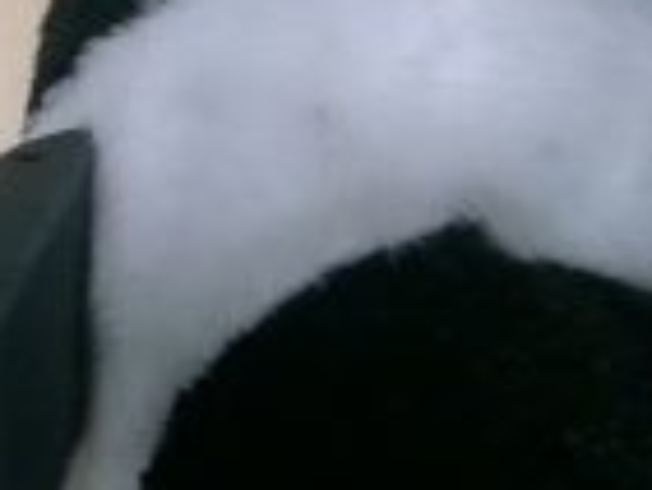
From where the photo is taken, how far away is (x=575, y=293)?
7.2cm

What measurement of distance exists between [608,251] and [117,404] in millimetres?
38

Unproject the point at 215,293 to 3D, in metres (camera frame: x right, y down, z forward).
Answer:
(-0.008, 0.003, 0.075)

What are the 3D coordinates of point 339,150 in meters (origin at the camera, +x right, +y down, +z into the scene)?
(0.001, -0.007, 0.073)

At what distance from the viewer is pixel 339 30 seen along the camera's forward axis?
0.094 meters

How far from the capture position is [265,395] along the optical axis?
7.1 cm

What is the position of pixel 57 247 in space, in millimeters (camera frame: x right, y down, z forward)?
(-20, 0, 74)

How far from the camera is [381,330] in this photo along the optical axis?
2.75 inches

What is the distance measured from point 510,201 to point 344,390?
0.059 feet

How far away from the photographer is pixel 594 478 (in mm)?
65

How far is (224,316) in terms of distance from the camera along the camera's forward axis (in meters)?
0.074

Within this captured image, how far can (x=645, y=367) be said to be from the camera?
71 mm

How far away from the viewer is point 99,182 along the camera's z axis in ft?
0.277

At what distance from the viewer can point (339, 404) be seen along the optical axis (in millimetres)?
68
